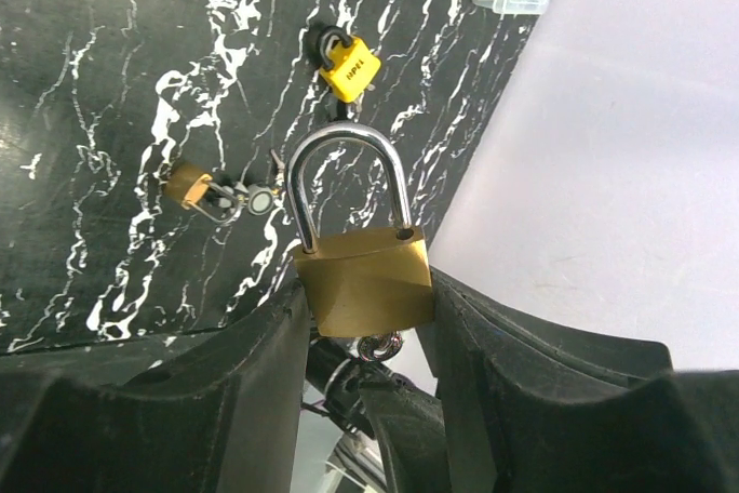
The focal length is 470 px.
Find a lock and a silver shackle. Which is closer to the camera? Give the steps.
Lock: pixel (352, 65), depth ≈ 40.8 cm
Silver shackle: pixel (343, 131), depth ≈ 13.7 cm
Depths: 13.7 < 40.8
Closer to the camera: silver shackle
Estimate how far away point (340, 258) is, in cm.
13.0
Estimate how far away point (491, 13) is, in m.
0.60
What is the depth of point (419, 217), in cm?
71.2
